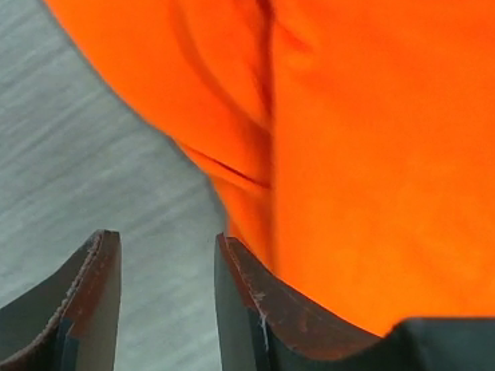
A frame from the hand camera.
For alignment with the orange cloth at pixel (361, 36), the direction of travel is right.
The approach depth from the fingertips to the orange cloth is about forty-seven millimetres.
